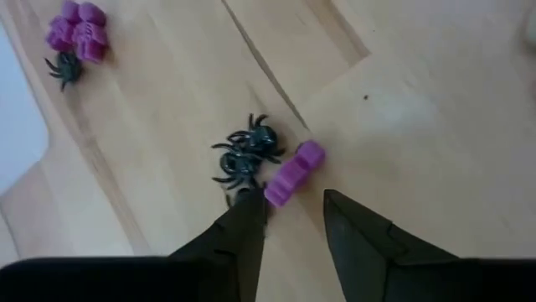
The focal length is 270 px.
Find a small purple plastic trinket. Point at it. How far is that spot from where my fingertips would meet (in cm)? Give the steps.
Where the fingertips would meet: pixel (295, 201), depth ≈ 11.0 cm
Small purple plastic trinket: pixel (294, 171), depth ≈ 12.5 cm
Ahead = object depth - fingertip depth = 12.5 - 11.0 = 1.5 cm
Right of the fingertips ≈ 0.1 cm
Down from the fingertips ≈ -1.1 cm
Straight-line distance = sqrt(ahead^2 + right^2 + down^2) = sqrt(1.5^2 + 0.1^2 + (-1.1)^2) = 1.9 cm
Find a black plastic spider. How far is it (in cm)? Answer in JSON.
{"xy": [244, 157], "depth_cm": 13.9}
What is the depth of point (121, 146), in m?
0.170
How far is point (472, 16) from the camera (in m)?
0.113
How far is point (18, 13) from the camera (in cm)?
20.4
